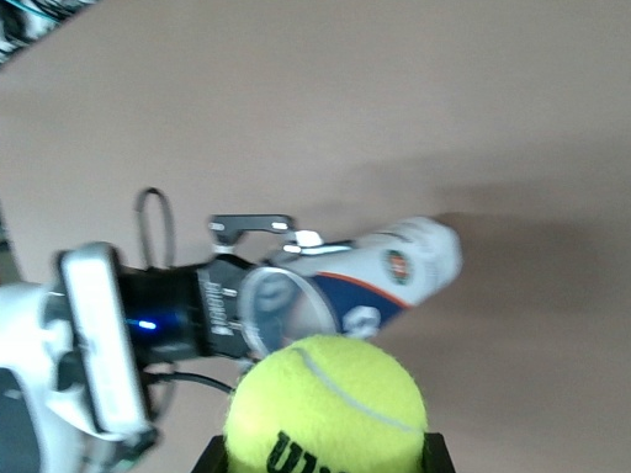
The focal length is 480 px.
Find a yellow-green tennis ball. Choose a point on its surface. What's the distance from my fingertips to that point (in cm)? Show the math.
Where the fingertips would meet: at (327, 453), depth ≈ 16.4 cm
Yellow-green tennis ball: at (327, 423), depth ≈ 12.9 cm
Ahead = object depth − fingertip depth = 12.9 − 16.4 = -3.5 cm
Right of the fingertips ≈ 0.2 cm
Down from the fingertips ≈ -2.1 cm
Total distance = √(ahead² + right² + down²) = √((-3.5)² + 0.2² + (-2.1)²) = 4.1 cm
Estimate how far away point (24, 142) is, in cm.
96.9
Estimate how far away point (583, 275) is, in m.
0.398
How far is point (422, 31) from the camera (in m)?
0.416
